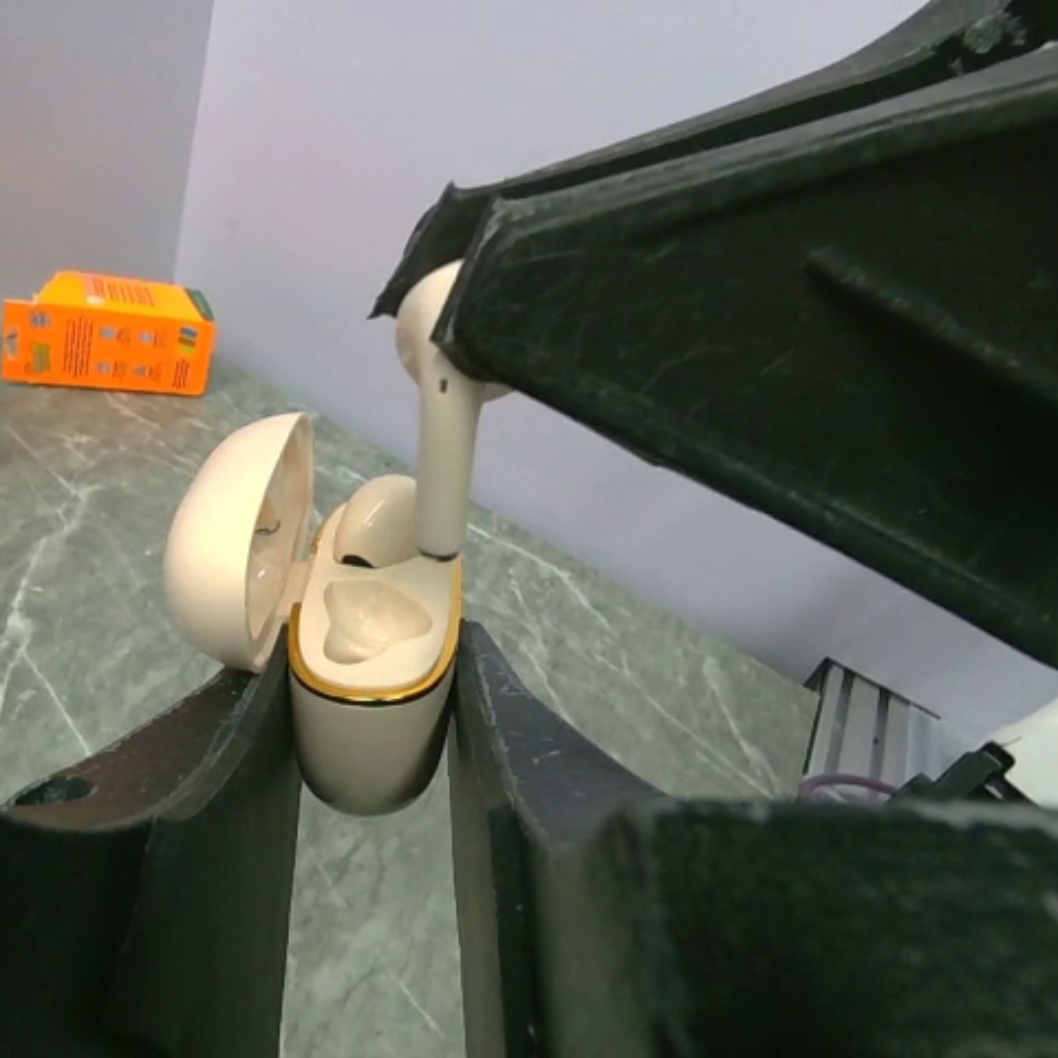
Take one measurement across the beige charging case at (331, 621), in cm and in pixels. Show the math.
Physical size ≈ 4.8 cm
Edges: (192, 482), (444, 735)
Size in pixels = √((444 − 192)² + (735 − 482)²) = 357 px
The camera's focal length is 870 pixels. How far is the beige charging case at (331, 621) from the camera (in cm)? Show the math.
Distance from the camera = focal length × physical size ÷ size in pixels = 870 × 4.8 ÷ 357 = 11.7 cm
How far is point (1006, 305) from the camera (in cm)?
8.7
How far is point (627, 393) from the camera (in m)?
0.085
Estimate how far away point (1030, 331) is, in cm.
8.8
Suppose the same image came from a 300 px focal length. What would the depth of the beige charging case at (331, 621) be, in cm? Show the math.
Distance from the camera = focal length × physical size ÷ size in pixels = 300 × 4.8 ÷ 357 = 4.0 cm
